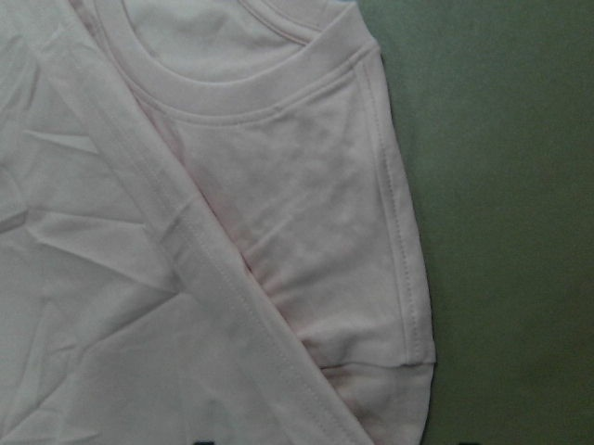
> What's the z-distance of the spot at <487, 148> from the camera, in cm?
The spot at <487, 148> sits 17.1 centimeters from the camera.
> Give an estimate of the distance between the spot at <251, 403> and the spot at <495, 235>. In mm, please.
The real-world distance between the spot at <251, 403> and the spot at <495, 235> is approximately 129 millimeters.
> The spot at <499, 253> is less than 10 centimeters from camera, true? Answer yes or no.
No.
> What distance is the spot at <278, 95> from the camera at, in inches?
Relative to the camera, the spot at <278, 95> sits at a depth of 7.8 inches.
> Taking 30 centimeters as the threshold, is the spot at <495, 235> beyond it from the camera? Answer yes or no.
No.
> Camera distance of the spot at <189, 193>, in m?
The spot at <189, 193> sits 0.206 meters from the camera.
